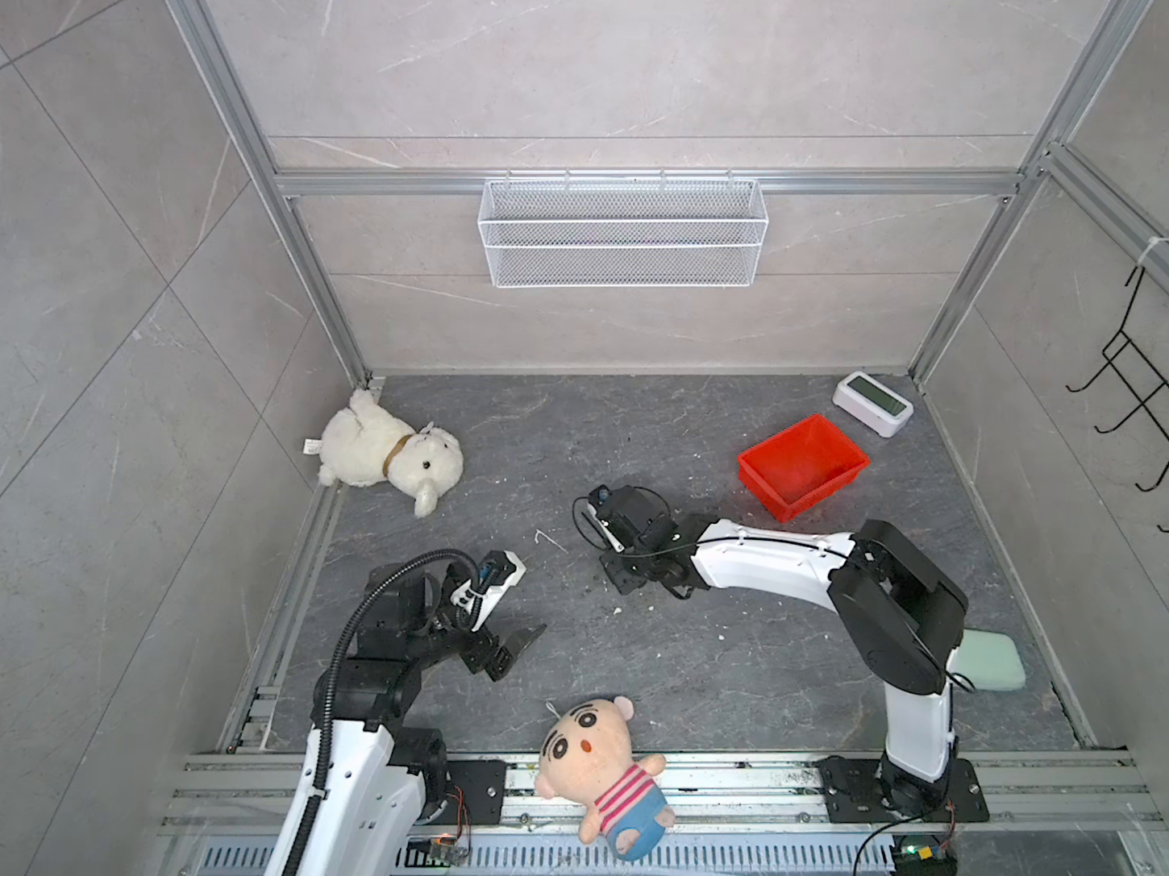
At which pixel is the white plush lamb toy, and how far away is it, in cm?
(360, 445), 100.1 cm
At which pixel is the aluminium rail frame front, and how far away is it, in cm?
(731, 814), 73.9 cm
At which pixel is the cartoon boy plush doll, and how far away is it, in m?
(587, 756), 0.700 m
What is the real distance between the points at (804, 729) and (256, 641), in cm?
83.6
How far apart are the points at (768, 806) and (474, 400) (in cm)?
84.7
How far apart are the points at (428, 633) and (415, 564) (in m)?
0.139
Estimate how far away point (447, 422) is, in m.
1.154
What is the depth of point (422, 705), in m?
0.823
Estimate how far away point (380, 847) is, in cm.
56.2
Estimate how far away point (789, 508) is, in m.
0.965
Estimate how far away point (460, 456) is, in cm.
105.5
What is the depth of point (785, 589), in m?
0.584
